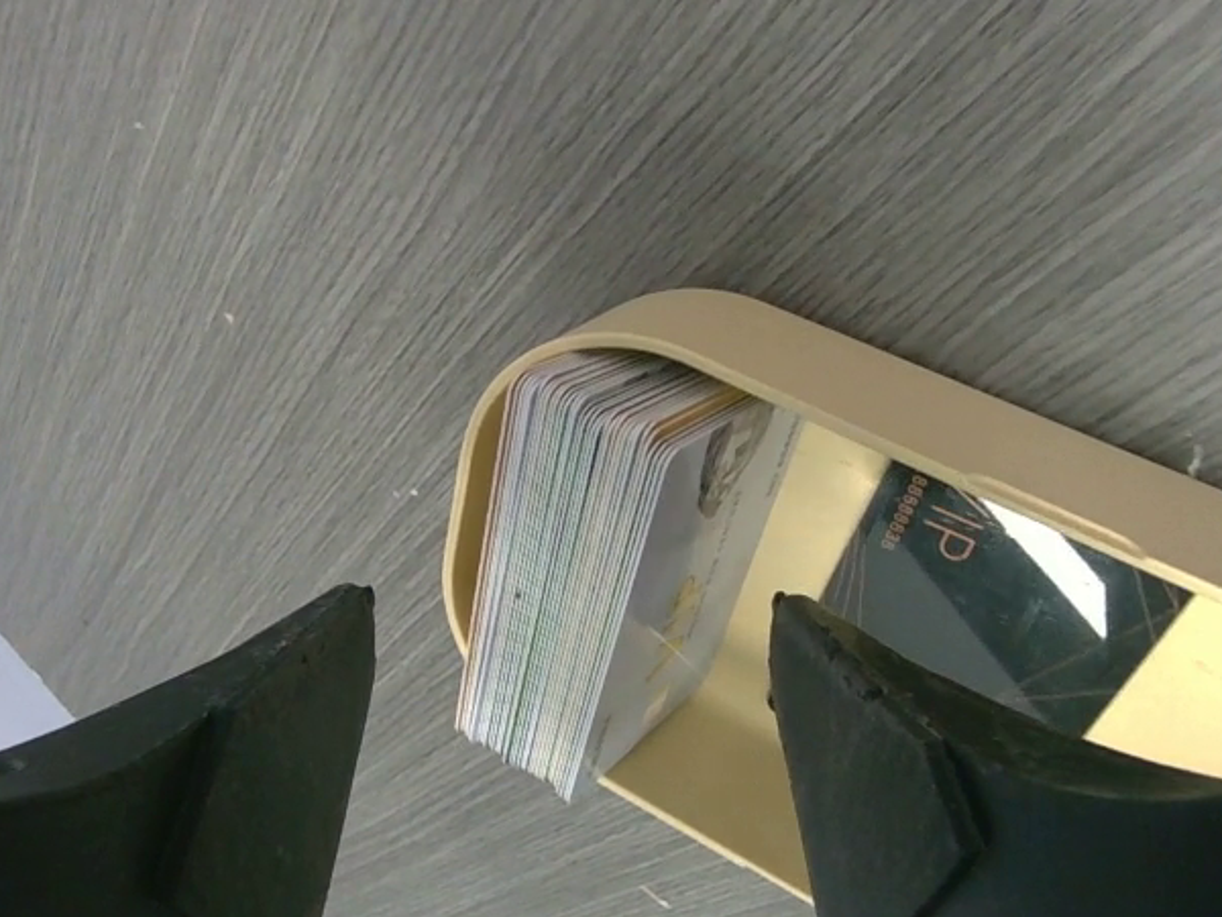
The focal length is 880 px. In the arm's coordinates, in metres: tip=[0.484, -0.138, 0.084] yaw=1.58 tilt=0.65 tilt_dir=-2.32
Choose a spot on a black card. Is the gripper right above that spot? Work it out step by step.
Black card: pixel (1005, 591)
Going straight down, the gripper lands at: (581, 588)
Gap right in the image ≈ 0.065 m
Gap up in the image ≈ -0.011 m
Image right, in the arm's axes = (cos(yaw), sin(yaw)) = (cos(1.58), sin(1.58)) = (-0.009, 1.000)
Image up, in the arm's axes = (-sin(yaw), cos(yaw)) = (-1.000, -0.009)
Move = gap right * image right + gap up * image up = 0.065 * (-0.009, 1.000) + (-0.011) * (-1.000, -0.009) = (0.010, 0.065) m
Goal = tip + move = (0.484, -0.138) + (0.010, 0.065) = (0.494, -0.073) m
Distance to move = sqrt(0.010^2 + 0.065^2) = 0.066 m
Lined up (within 0.02 m)? 0.066 >= 0.02, so no
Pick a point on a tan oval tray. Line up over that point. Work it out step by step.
Tan oval tray: pixel (860, 365)
Going straight down, the gripper lands at: (581, 588)
Gap right in the image ≈ 0.034 m
Gap up in the image ≈ 0.034 m
Image right, in the arm's axes = (cos(yaw), sin(yaw)) = (cos(1.58), sin(1.58)) = (-0.009, 1.000)
Image up, in the arm's axes = (-sin(yaw), cos(yaw)) = (-1.000, -0.009)
Move = gap right * image right + gap up * image up = 0.034 * (-0.009, 1.000) + 0.034 * (-1.000, -0.009) = (-0.034, 0.034) m
Goal = tip + move = (0.484, -0.138) + (-0.034, 0.034) = (0.450, -0.104) m
Distance to move = sqrt((-0.034)^2 + 0.034^2) = 0.048 m
Lined up before the move (within 0.02 m)? 0.048 >= 0.02, so no
